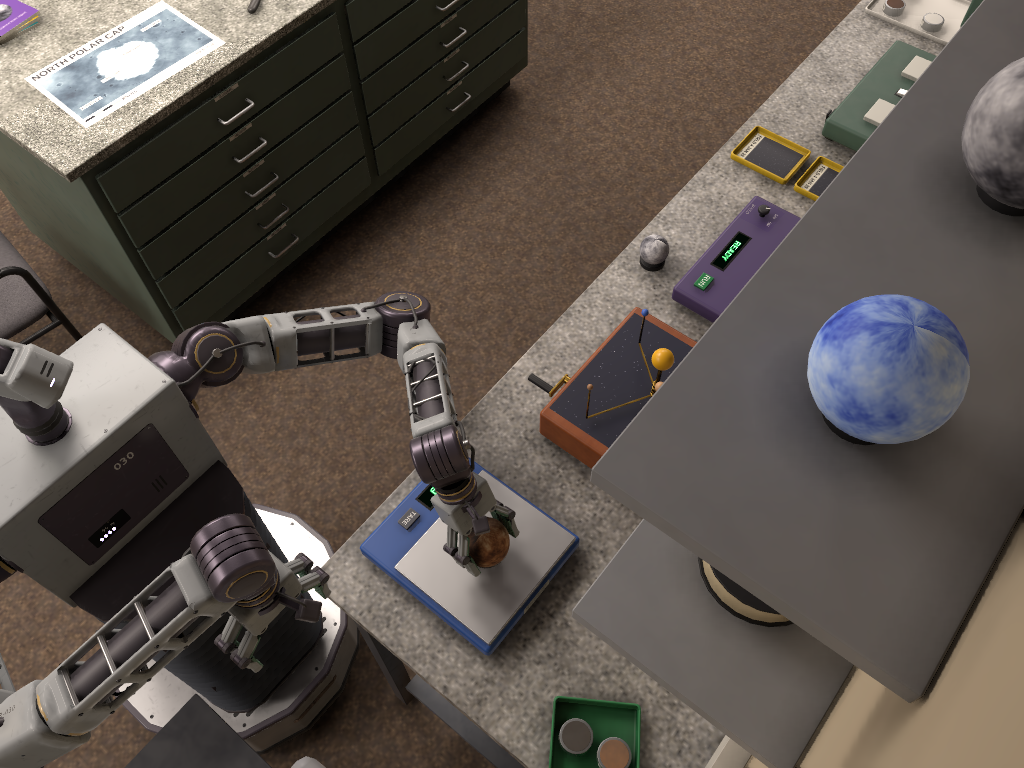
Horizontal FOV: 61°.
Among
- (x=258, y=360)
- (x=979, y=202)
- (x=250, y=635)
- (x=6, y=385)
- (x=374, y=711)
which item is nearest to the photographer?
(x=979, y=202)

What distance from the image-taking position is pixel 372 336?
1583 millimetres

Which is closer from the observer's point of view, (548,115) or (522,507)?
(522,507)

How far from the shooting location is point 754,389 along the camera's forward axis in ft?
2.197

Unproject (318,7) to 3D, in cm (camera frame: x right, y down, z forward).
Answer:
(-53.2, -103.4, 240.2)

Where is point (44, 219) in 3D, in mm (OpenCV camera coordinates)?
(-1456, -512, 2723)

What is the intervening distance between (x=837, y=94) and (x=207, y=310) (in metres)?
1.897

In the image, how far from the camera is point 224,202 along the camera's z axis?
98.82 inches

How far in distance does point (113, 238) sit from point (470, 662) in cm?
154.9

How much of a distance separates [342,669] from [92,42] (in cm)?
176.1

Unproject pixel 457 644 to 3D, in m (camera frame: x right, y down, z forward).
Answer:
(-0.093, 0.443, 1.486)

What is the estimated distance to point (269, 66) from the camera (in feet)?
7.780

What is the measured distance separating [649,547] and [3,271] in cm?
196.4

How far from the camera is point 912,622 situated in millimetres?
573

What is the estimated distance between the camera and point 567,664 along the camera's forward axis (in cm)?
146.5

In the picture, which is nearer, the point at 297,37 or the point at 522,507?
the point at 522,507

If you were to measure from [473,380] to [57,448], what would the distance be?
159.9cm

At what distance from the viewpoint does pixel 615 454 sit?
0.642 metres

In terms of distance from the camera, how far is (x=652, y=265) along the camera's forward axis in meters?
1.903

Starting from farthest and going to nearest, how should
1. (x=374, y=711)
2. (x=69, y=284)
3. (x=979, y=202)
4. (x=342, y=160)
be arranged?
(x=69, y=284) → (x=342, y=160) → (x=374, y=711) → (x=979, y=202)

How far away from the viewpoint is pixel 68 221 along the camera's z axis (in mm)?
2521

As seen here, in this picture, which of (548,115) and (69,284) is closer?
(69,284)

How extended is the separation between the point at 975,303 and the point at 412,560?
1.040m
